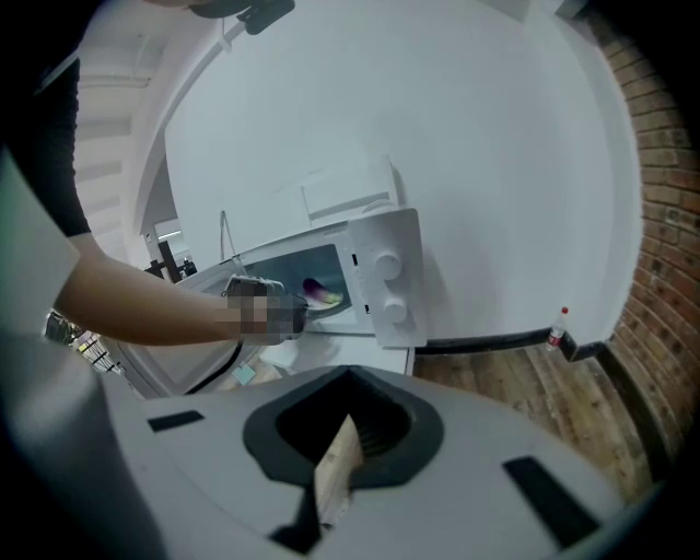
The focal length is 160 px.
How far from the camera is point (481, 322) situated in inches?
22.85

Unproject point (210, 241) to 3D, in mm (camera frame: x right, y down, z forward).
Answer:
(-967, -279, 922)

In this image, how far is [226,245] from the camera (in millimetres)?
875

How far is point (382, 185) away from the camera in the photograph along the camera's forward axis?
47.9cm

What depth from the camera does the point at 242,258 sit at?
373 millimetres

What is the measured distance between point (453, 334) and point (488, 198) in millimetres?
556

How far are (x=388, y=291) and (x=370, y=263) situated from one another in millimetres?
53

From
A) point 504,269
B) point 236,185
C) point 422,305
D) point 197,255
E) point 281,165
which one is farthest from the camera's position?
point 197,255

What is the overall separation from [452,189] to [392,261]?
1.438 ft

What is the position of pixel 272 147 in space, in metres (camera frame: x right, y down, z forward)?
(-0.331, -0.572, 0.549)

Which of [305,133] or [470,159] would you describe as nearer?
[470,159]

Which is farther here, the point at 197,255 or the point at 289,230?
the point at 197,255

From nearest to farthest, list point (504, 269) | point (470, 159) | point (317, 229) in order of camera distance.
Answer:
point (317, 229)
point (470, 159)
point (504, 269)

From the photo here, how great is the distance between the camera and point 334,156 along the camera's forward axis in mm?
507

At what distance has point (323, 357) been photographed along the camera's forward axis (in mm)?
339

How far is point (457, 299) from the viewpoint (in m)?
0.579

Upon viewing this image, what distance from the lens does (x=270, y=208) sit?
0.675 metres

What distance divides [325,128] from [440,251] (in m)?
0.606

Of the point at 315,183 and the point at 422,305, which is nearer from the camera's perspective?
the point at 422,305

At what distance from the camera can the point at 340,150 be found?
1.610ft

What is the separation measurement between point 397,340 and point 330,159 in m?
0.616

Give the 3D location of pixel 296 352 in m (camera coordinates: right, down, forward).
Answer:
(-0.130, 0.171, 0.369)

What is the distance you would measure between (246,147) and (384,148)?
0.650 meters
